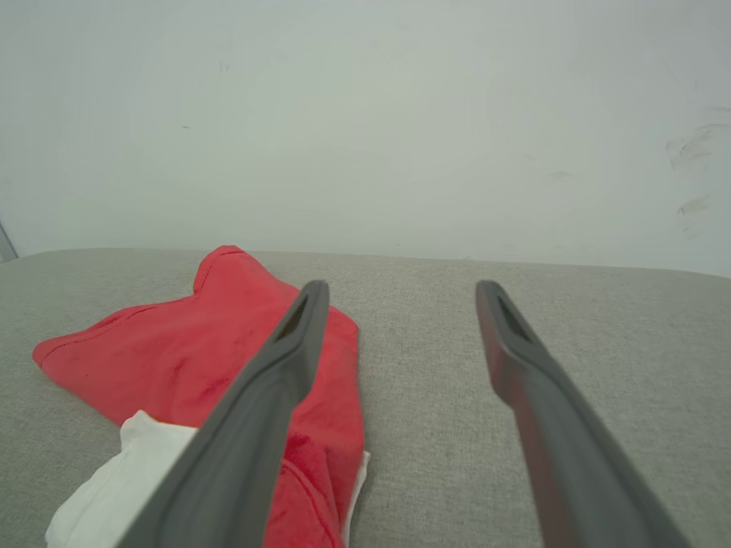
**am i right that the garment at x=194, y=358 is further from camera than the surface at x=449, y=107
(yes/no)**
no

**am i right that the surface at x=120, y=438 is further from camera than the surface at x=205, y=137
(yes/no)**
no

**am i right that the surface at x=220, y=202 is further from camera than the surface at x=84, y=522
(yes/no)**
yes

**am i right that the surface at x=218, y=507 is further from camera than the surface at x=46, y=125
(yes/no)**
no

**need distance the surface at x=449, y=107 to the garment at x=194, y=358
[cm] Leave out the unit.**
50.3

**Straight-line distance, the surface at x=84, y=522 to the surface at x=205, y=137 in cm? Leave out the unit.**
64.3

